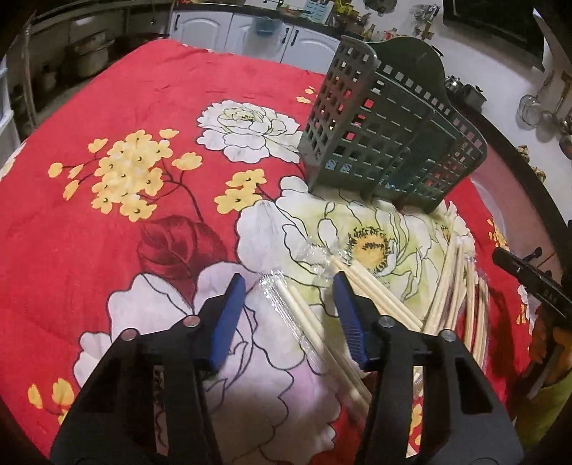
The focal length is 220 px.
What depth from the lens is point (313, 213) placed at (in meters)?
0.157

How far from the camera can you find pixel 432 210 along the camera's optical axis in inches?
8.94

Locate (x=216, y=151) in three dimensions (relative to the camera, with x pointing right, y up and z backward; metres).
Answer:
(-0.057, 0.063, -0.168)

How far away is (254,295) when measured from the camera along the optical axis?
112 millimetres

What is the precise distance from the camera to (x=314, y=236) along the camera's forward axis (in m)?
0.147

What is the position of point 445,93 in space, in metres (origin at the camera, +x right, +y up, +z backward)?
(0.182, 0.152, -0.166)

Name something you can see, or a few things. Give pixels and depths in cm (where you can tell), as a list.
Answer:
- green holder (386, 143): 14.9 cm
- table (89, 222)
- red cloth (124, 89): 18.5 cm

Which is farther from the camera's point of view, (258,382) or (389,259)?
(389,259)

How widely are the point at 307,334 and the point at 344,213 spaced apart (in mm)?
95

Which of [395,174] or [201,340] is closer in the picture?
[201,340]

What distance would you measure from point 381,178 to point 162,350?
196mm

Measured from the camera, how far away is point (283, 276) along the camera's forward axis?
0.405 ft

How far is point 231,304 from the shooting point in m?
0.092

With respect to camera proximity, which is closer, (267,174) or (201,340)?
(201,340)

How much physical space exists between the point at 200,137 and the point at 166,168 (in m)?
0.046

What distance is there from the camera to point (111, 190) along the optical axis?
118 millimetres

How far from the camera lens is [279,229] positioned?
0.140 meters
